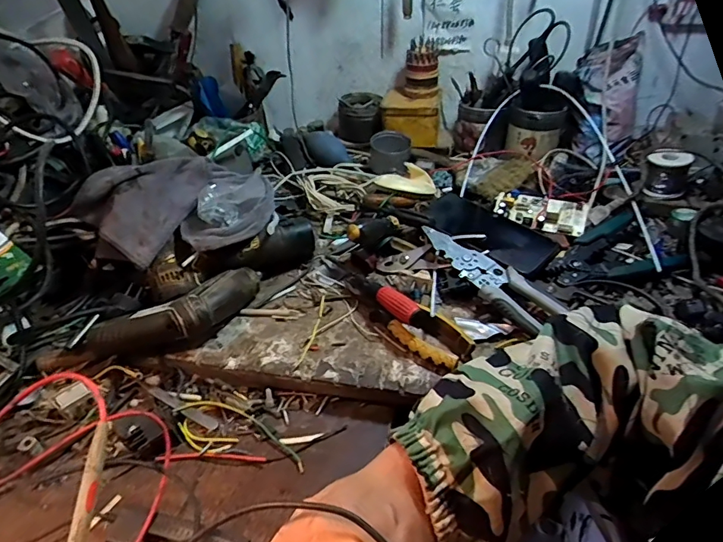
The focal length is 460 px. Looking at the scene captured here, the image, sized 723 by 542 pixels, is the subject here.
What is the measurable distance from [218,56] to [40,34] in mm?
286

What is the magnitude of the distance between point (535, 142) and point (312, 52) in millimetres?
432

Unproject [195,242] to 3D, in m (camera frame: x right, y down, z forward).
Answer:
(-0.180, -0.031, 0.503)

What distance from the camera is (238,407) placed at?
447 millimetres

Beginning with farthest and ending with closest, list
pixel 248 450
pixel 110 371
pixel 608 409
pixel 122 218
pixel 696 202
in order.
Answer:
pixel 696 202, pixel 122 218, pixel 110 371, pixel 248 450, pixel 608 409

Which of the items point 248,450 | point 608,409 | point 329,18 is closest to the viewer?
point 608,409

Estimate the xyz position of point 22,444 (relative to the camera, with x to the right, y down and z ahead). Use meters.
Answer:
(-0.303, 0.155, 0.414)

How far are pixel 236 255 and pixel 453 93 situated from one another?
55.2 cm

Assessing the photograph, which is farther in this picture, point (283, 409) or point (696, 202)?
point (696, 202)

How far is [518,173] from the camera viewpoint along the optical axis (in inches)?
27.40

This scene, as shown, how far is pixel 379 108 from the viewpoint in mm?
794

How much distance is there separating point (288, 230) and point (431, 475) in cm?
34.9

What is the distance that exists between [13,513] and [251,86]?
720mm

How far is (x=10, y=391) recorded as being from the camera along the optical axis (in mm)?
463

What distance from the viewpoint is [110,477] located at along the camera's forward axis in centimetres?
40.3

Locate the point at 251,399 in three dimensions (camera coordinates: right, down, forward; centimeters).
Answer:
(-11.0, 12.7, 46.0)

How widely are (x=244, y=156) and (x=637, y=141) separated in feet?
2.112

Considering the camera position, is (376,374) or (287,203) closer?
(376,374)

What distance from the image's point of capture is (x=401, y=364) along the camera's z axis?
45.5 centimetres

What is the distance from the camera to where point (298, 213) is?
0.684 metres

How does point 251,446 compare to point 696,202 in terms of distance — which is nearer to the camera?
point 251,446

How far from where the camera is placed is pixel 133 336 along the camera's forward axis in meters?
0.448

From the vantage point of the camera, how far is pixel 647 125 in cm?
74.9
